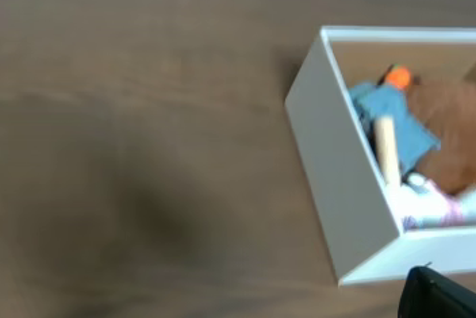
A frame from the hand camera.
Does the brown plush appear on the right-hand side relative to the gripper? Yes.
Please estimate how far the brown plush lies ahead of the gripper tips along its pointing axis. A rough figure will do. 0.26m.
